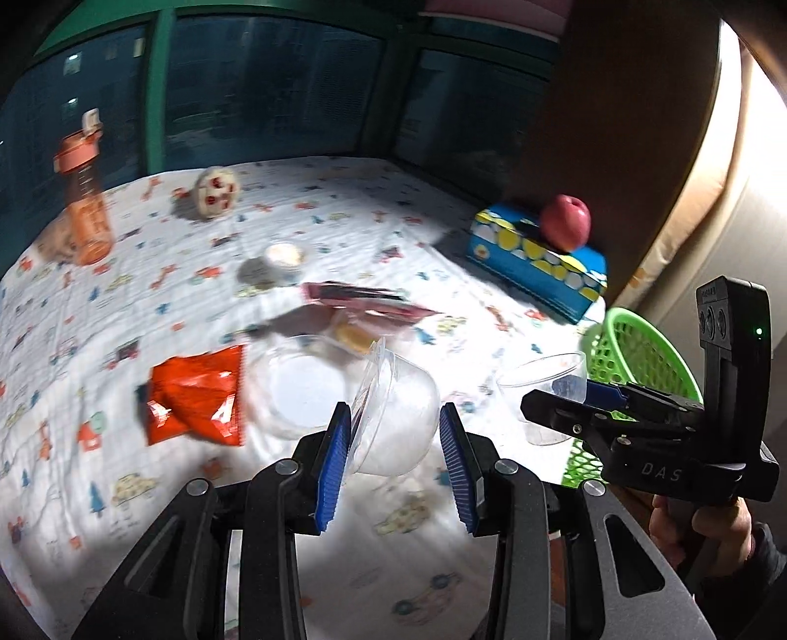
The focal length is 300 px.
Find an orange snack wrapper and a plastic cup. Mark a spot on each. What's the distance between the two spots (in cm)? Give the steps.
Orange snack wrapper: pixel (195, 394), depth ≈ 19.7 cm
Plastic cup: pixel (394, 409), depth ≈ 11.1 cm
Difference in the image plane ≈ 15.6 cm
Depth difference = 19.7 - 11.1 = 8.6 cm
Straight-line distance = sqrt(difference in the image plane^2 + depth difference^2) = sqrt(15.6^2 + 8.6^2) = 17.8 cm
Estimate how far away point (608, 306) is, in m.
0.496
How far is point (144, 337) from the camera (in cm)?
24.2
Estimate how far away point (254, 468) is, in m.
0.196
